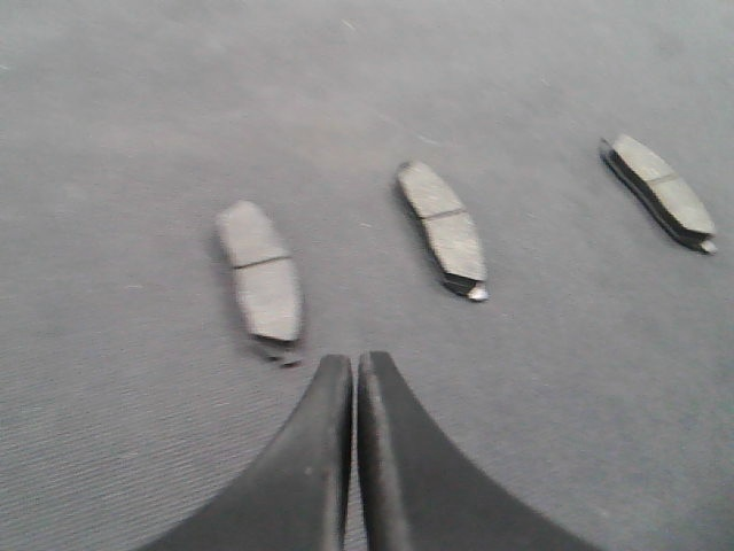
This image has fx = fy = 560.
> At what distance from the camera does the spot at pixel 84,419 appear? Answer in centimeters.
~28.5 centimeters.
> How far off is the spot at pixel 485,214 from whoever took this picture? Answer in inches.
~15.7 inches.
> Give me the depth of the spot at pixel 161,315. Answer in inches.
~12.7 inches.
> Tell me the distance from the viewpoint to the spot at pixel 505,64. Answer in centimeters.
~50.9 centimeters.
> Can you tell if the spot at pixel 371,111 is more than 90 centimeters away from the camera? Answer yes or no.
No.
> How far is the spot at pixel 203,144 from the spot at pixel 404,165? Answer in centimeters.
~14.5 centimeters.
